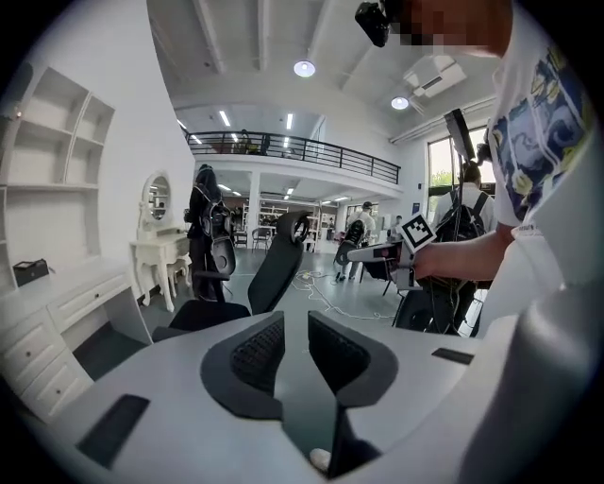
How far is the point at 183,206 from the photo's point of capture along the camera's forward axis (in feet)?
6.015

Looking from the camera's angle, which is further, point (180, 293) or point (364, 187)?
point (364, 187)

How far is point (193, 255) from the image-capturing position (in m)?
0.962

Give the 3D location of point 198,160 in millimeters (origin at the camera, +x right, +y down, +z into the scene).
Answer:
(-3110, -2552, 3498)

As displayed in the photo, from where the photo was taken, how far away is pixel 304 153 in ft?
13.654

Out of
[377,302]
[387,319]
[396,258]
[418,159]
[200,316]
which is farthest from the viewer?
[418,159]

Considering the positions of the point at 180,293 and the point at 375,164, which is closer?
the point at 180,293

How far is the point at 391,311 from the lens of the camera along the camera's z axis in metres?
1.604

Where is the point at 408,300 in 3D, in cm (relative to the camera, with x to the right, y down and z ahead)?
(60.5, 32.0, 64.8)

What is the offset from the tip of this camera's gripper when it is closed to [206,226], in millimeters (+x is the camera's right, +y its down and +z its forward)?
(-685, -172, 816)

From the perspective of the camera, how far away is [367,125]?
166.72 inches

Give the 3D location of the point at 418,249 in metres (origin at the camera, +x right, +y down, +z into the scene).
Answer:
(0.221, 0.012, 0.220)

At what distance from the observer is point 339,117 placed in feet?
13.589

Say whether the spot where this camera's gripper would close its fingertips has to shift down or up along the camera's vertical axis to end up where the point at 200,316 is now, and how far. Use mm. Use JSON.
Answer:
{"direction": "down", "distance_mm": 396}

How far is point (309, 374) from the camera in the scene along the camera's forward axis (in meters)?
0.806

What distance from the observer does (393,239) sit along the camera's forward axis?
0.270 m

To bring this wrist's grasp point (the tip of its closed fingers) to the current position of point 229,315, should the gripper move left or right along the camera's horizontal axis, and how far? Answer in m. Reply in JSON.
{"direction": "left", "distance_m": 0.446}

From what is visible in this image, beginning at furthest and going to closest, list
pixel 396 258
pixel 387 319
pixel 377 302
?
pixel 377 302, pixel 387 319, pixel 396 258

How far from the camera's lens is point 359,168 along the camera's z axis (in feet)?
14.440

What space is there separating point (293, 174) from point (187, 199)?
9.879 feet

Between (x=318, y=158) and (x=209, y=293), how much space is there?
15.464 feet

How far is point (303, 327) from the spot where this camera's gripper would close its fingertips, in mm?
1424

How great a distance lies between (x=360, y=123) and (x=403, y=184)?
9.308ft

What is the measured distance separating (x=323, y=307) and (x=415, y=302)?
3.941 feet

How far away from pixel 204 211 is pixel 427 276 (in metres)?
1.221

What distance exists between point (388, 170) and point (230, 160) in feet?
18.100

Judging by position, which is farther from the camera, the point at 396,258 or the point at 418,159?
the point at 418,159
